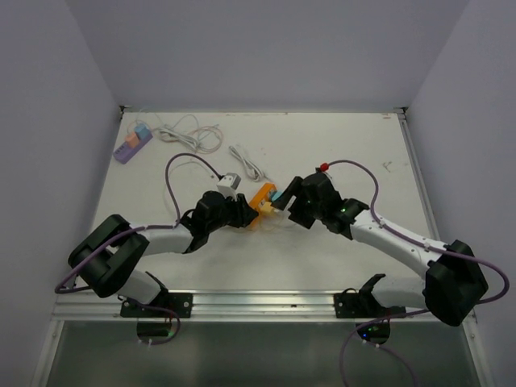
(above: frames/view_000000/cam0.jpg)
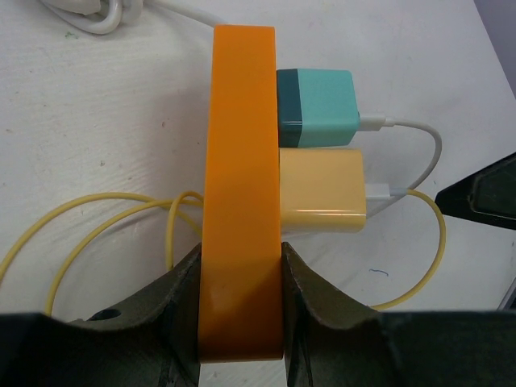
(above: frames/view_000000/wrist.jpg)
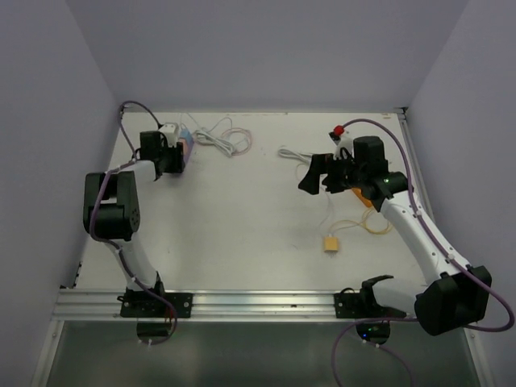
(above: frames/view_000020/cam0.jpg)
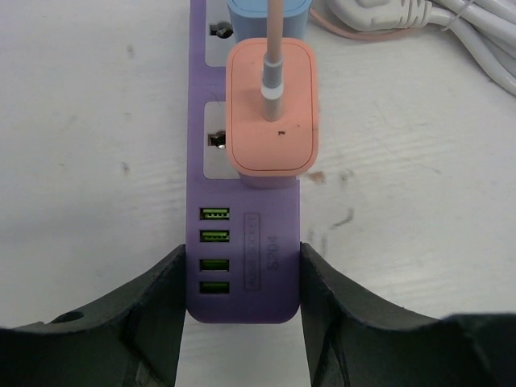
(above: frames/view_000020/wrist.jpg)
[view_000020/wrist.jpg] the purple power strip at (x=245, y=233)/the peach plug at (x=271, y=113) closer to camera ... the peach plug
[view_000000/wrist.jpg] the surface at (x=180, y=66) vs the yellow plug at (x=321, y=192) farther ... the surface at (x=180, y=66)
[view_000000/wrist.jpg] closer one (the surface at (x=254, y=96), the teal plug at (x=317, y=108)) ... the surface at (x=254, y=96)
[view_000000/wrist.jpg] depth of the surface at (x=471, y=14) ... 48 cm
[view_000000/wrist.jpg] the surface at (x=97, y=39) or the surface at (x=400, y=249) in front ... the surface at (x=97, y=39)
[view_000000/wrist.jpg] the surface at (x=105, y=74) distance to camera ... 18 cm
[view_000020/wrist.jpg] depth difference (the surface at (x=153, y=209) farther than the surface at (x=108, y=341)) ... 10 cm
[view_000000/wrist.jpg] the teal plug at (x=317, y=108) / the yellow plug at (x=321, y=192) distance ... 5 cm
